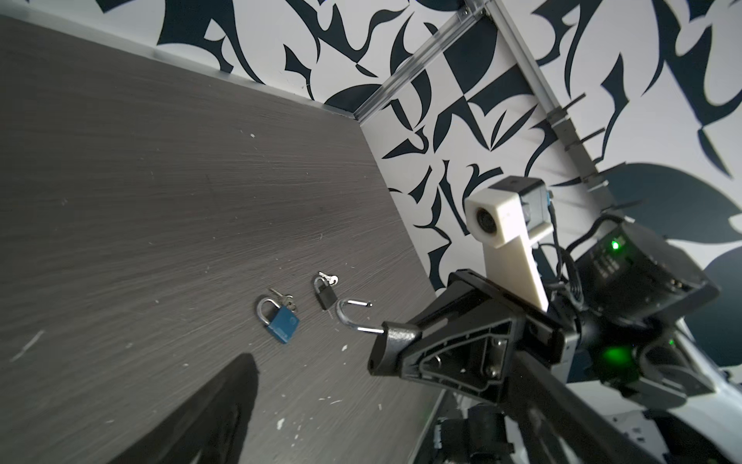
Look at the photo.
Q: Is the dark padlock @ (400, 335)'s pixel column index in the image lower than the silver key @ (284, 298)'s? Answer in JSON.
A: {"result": "no"}
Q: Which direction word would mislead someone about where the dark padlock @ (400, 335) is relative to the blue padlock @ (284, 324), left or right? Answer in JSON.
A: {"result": "left"}
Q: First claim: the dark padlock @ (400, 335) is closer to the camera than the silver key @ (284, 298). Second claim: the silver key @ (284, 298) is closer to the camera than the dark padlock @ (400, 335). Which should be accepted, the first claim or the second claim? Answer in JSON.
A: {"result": "the first claim"}
